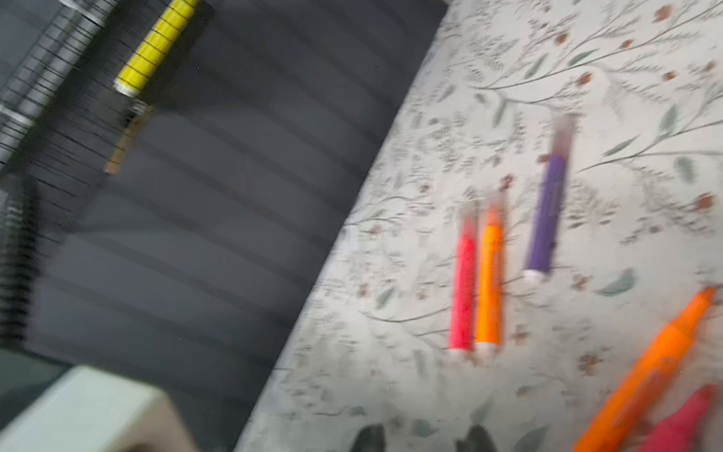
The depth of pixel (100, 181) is 591 millimeters.
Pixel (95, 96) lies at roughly 581 millimeters from the camera.
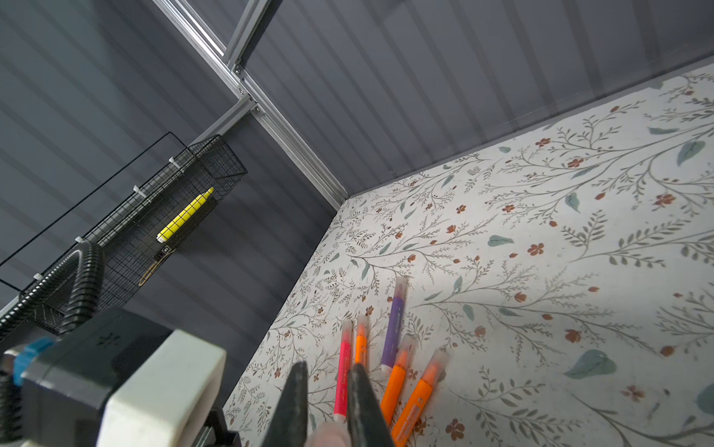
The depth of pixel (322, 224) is 834 millimeters.
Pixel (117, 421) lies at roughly 64 millimeters from the camera.
